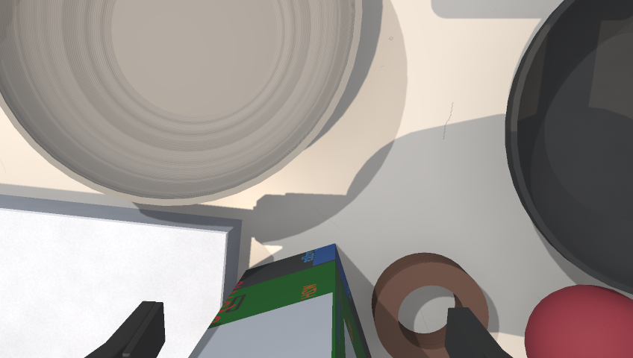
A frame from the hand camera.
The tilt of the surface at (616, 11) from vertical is 53 degrees.
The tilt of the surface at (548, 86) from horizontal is 30 degrees.
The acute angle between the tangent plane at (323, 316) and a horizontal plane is 90 degrees.
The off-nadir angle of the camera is 6 degrees.
